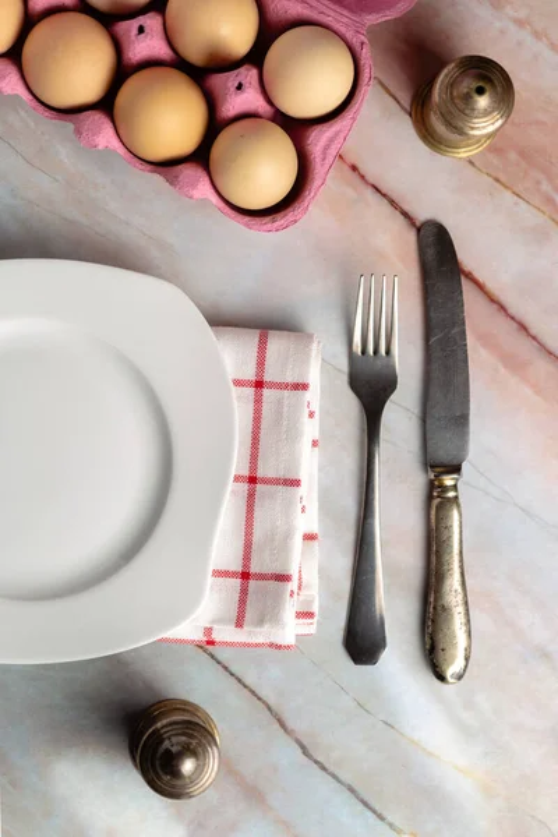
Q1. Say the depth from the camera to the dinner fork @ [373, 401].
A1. 651 mm.

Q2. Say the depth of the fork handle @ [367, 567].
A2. 651 mm.

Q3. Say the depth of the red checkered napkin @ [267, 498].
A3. 632 mm.

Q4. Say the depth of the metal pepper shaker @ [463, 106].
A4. 602 mm.

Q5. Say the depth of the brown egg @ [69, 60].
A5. 570 mm.

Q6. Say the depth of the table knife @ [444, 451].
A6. 651 mm.

